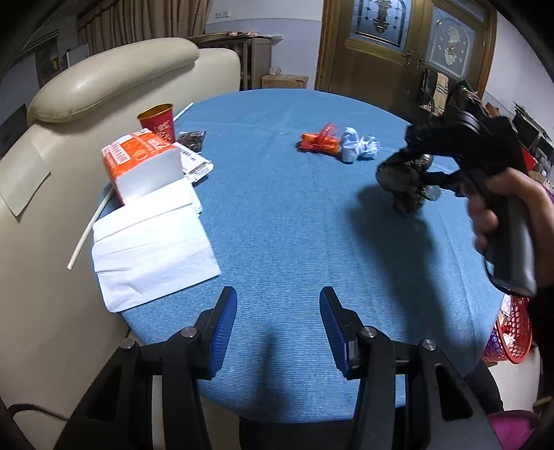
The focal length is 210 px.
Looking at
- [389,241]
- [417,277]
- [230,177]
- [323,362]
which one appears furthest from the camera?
[230,177]

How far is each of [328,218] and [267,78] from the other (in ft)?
7.47

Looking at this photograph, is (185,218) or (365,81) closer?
(185,218)

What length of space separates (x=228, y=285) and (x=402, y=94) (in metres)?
2.98

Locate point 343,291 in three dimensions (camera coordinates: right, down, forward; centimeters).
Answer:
(6.6, 5.3, 19.6)

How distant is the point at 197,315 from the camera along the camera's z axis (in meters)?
0.17

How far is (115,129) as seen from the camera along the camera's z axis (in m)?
0.32

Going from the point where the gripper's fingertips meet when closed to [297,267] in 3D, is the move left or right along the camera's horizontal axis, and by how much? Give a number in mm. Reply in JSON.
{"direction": "right", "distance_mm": 22}

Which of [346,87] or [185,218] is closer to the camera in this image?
[185,218]

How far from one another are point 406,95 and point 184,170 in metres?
2.93

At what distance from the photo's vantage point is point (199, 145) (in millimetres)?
341

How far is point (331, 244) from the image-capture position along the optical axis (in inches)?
9.00

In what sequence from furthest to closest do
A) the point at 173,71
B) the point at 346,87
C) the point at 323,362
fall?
the point at 346,87 > the point at 173,71 > the point at 323,362

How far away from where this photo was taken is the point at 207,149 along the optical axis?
1.134 ft

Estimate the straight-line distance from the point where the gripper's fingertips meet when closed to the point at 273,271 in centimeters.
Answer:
7.7

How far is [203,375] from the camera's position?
0.06 meters

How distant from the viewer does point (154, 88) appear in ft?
1.25

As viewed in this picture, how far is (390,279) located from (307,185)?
166mm

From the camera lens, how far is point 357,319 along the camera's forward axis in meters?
0.09

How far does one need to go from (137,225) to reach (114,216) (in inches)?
1.45

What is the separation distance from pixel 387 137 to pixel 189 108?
1.813ft

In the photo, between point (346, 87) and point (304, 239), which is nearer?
point (304, 239)

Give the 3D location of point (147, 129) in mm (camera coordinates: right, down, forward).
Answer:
(-206, -174, 263)

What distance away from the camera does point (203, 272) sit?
0.19 meters

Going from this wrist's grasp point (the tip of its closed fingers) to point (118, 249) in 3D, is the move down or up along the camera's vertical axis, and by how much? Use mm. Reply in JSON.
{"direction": "up", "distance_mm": 23}

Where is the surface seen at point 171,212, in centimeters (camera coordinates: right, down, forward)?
(-11.5, -2.8, 21.3)

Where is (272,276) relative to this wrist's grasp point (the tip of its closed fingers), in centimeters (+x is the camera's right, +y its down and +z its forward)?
(-0.4, 0.3, 7.3)
